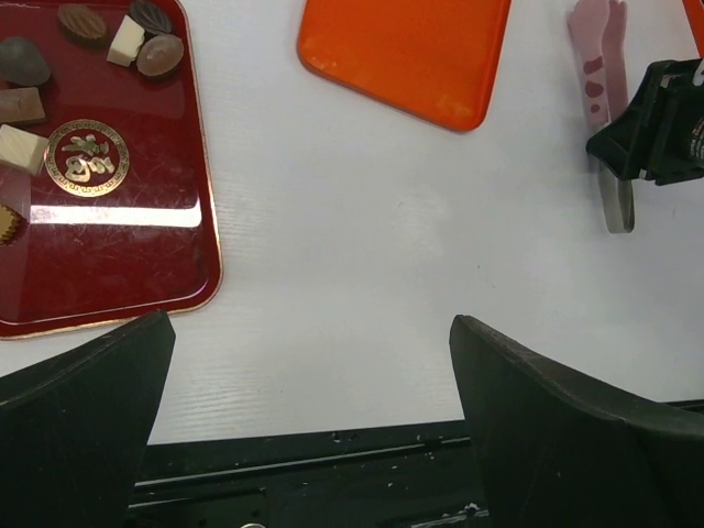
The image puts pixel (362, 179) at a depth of 41.4 centimeters.
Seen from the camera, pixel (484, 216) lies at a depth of 45.9 centimeters.
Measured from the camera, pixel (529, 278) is 47.6 centimeters away.
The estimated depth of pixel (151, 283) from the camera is 34.6 centimeters.
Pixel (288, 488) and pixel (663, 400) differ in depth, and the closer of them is pixel (288, 488).
